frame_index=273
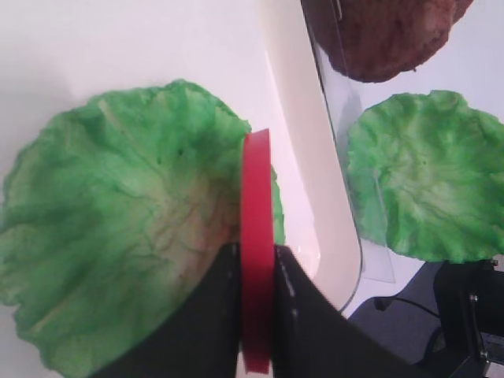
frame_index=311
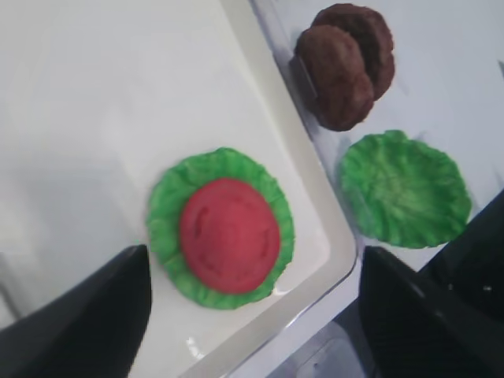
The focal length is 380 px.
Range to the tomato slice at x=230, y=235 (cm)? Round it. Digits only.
25
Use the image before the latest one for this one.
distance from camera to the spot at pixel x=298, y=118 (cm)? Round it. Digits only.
22
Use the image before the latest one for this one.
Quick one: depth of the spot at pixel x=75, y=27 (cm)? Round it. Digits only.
15
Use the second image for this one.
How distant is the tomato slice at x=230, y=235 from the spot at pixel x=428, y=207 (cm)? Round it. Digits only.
20
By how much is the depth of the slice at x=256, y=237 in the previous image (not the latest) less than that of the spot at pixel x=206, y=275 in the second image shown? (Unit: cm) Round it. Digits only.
15
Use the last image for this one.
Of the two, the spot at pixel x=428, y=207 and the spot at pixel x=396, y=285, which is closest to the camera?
spot at pixel x=396, y=285
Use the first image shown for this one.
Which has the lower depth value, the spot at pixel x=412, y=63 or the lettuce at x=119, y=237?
lettuce at x=119, y=237
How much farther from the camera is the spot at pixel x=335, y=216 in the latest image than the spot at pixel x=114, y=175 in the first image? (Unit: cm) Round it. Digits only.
22
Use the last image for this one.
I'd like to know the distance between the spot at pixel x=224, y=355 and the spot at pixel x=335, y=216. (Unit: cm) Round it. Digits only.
15
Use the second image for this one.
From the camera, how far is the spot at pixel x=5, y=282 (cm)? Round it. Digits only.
23
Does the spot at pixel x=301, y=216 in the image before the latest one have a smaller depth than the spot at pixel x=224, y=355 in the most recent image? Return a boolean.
True
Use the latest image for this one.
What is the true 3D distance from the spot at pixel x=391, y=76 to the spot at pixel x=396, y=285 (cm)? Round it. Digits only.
26
